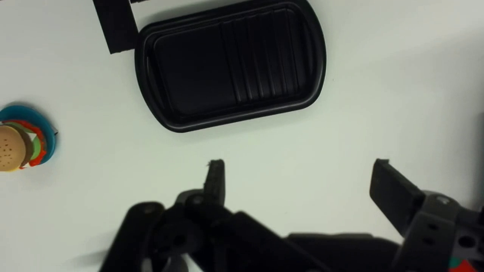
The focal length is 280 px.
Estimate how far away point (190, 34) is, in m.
0.388
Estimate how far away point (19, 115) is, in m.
0.423
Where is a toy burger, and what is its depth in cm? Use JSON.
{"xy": [11, 147], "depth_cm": 39.1}
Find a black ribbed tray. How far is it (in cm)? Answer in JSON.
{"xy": [231, 64], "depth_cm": 39.9}
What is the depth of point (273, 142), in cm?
43.2
